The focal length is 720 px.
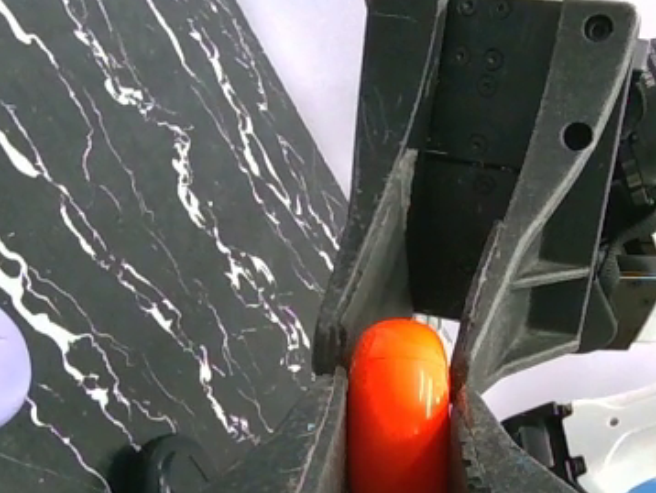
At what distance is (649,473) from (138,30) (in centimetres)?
44.1

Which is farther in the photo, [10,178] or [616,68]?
[10,178]

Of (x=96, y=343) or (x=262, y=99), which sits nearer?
(x=96, y=343)

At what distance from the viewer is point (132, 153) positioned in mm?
406

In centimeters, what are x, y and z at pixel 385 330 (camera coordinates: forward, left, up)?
(14.3, -1.2, -1.7)

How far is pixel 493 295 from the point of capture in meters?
0.16

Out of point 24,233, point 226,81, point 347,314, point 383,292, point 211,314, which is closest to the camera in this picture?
point 347,314

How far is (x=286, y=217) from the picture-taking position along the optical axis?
22.00 inches

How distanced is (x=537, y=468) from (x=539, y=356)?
0.350 ft

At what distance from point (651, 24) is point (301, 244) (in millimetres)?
354

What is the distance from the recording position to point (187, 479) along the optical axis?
12.25 inches

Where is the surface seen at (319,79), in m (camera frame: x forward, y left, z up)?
(0.680, 0.006, 0.152)

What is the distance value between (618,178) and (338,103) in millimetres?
428

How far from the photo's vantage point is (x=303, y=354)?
49.7cm

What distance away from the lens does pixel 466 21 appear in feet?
0.72

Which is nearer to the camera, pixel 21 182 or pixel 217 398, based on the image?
pixel 21 182

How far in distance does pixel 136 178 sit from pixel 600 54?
0.893 ft

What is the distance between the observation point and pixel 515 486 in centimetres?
8.6

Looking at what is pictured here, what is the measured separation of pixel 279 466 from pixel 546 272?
0.12 meters

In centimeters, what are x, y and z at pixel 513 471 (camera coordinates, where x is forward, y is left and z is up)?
(9.0, -2.4, -2.9)

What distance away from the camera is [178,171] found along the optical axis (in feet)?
1.44

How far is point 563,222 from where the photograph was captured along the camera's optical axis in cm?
20.6

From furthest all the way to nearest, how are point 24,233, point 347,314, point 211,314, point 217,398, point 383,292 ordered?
1. point 211,314
2. point 217,398
3. point 24,233
4. point 383,292
5. point 347,314
